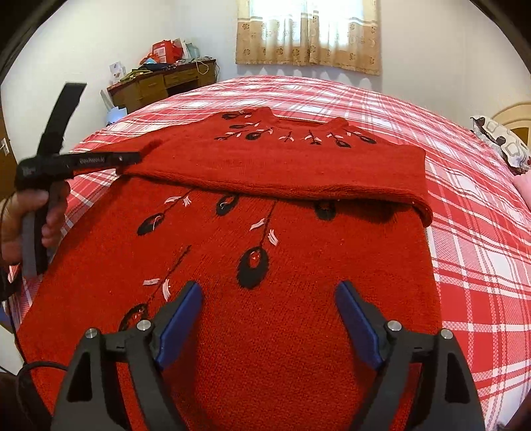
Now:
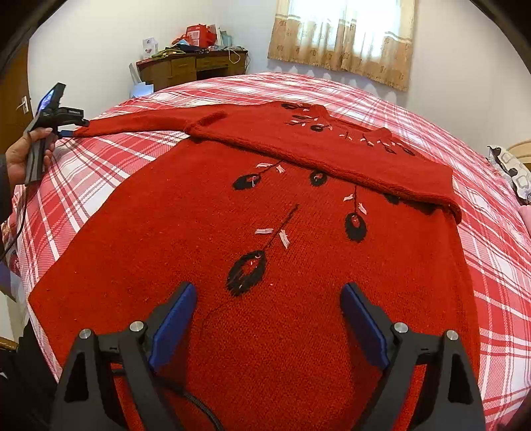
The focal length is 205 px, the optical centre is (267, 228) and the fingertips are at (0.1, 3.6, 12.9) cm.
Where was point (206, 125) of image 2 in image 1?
[138, 159]
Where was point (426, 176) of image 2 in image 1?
[387, 167]
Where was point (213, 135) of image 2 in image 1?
[136, 171]
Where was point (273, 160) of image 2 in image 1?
[184, 191]
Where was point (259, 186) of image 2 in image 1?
[158, 228]
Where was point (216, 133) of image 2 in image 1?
[141, 167]
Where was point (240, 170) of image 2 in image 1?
[149, 210]
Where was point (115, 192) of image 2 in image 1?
[63, 241]
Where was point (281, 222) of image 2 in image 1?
[168, 270]
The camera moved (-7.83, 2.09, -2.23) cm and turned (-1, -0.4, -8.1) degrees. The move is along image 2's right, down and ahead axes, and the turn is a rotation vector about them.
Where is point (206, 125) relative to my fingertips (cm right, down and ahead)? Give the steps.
In image 1: (138, 159)
Lens distortion: too large to triangulate
Estimated depth ≈ 25.5 cm
Right of the camera ≈ -8.5 cm
Down from the camera ≈ -14.7 cm
From the fingertips = (right, down, depth) - fingertips = (-8.5, -14.7, 25.5) - (0.1, 3.6, 12.9) = (-8.6, -18.3, 12.6) cm
Between the fingers? no
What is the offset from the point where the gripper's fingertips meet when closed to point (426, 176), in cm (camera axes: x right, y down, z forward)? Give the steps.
In image 1: (387, 167)
Lens distortion: too large to triangulate
Estimated depth ≈ 20.5 cm
Right of the camera ≈ 21.4 cm
Down from the camera ≈ -7.0 cm
From the fingertips = (right, down, depth) - fingertips = (21.4, -7.0, 20.5) - (0.1, 3.6, 12.9) = (21.3, -10.6, 7.6) cm
Between the fingers? no
